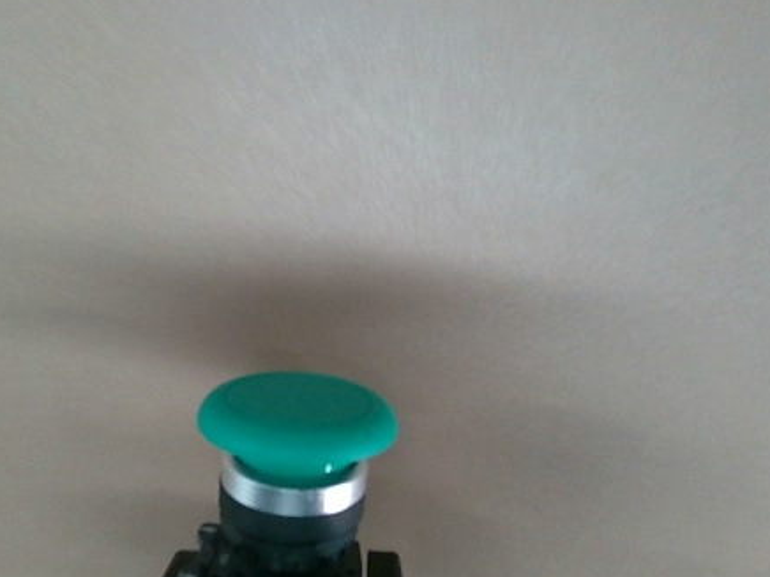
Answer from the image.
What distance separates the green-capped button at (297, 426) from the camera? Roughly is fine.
5 inches
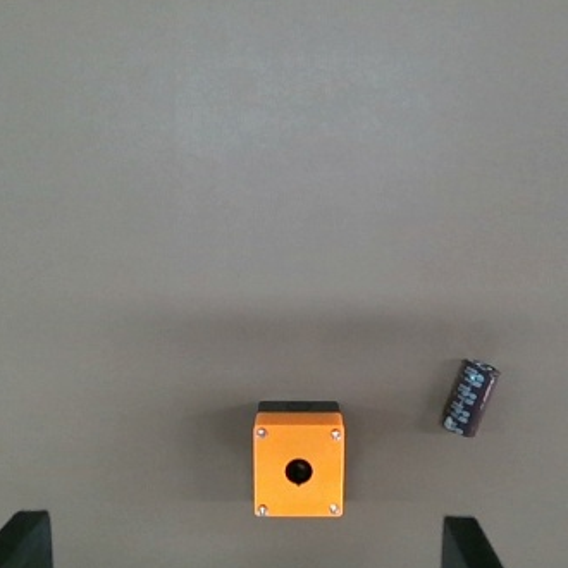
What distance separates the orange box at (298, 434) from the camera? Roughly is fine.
21 inches
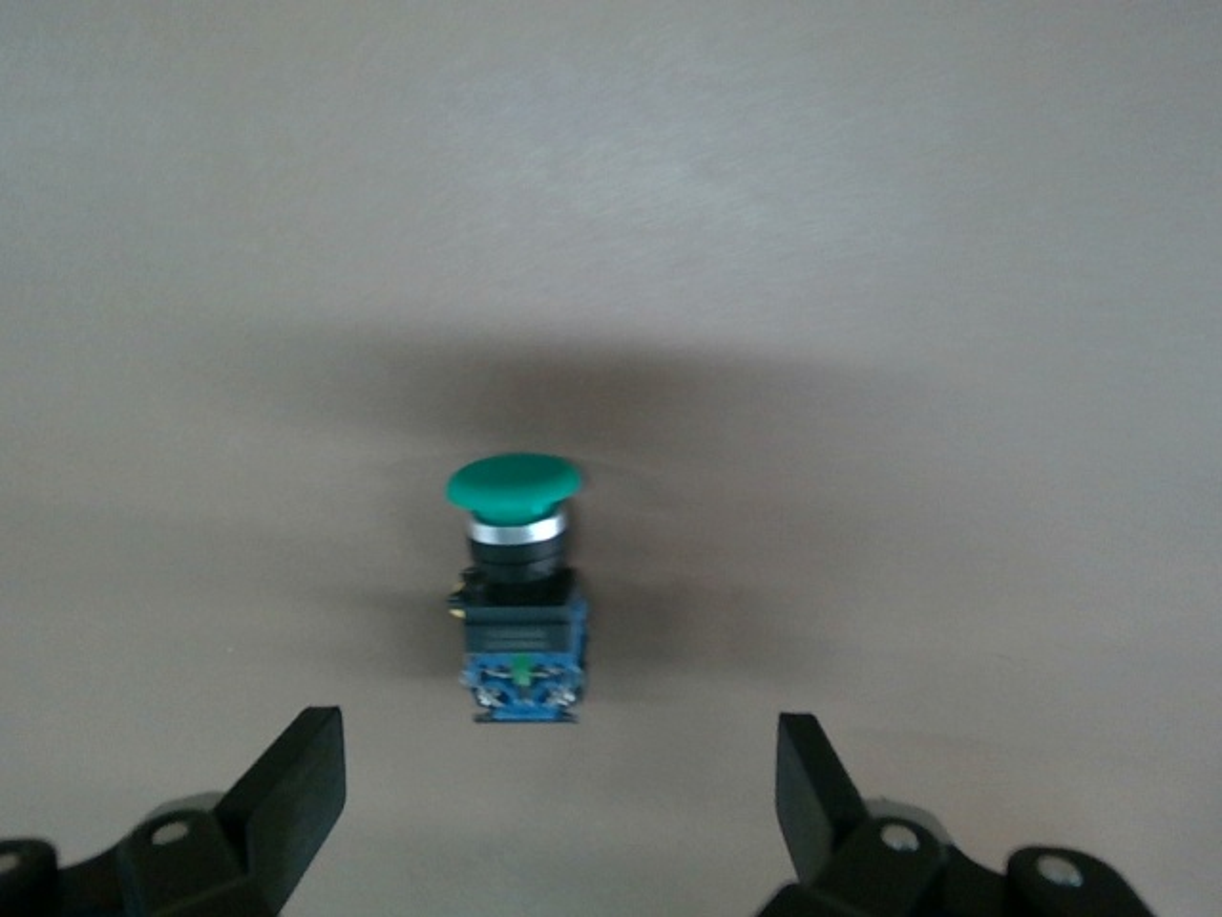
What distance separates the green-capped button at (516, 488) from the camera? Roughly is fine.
8 inches
